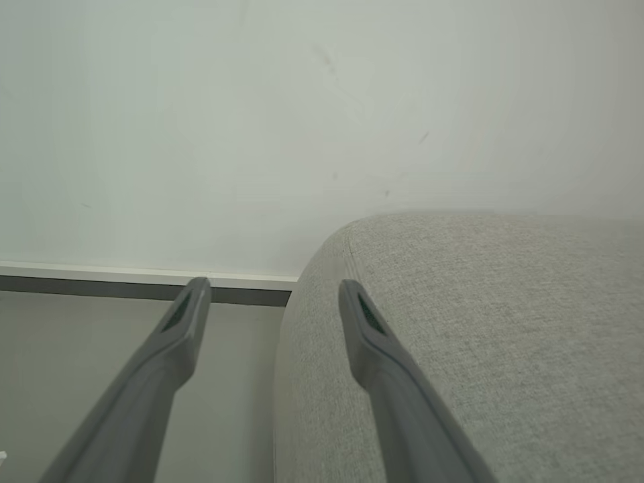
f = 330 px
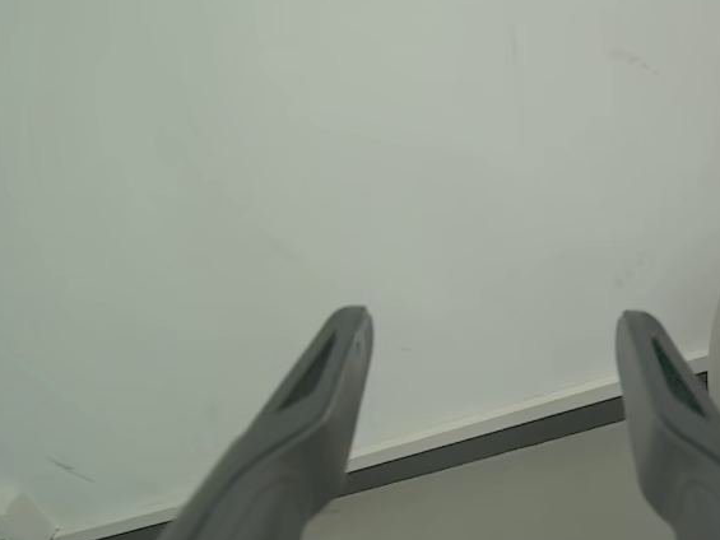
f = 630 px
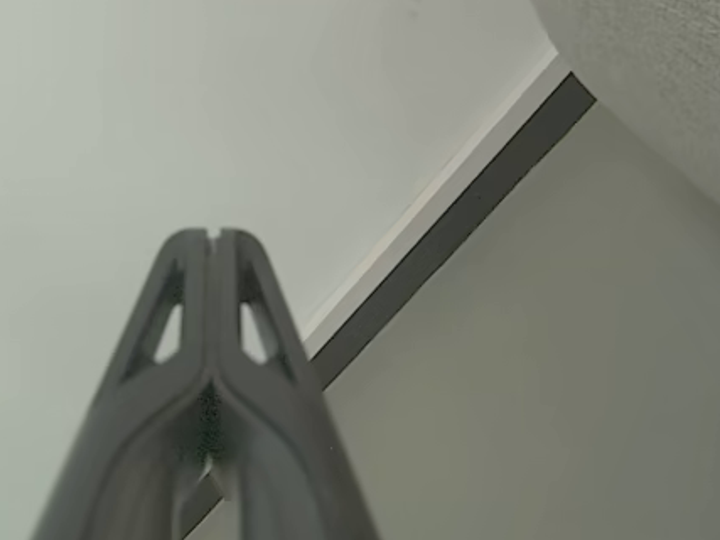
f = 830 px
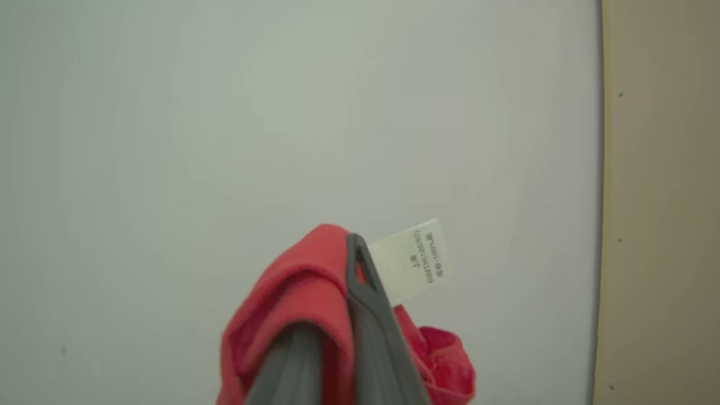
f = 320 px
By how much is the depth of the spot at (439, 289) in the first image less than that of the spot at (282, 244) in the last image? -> 30.8 cm.
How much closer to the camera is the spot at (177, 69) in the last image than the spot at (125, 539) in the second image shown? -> 58.0 cm.
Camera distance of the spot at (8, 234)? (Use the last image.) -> 35.5 cm.
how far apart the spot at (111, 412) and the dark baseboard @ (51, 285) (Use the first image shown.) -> 67.5 cm.
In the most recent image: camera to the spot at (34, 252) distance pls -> 36.6 cm.
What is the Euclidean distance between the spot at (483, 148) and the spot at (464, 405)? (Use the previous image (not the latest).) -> 23.2 cm.
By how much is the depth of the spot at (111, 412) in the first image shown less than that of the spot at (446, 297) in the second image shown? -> 67.7 cm.
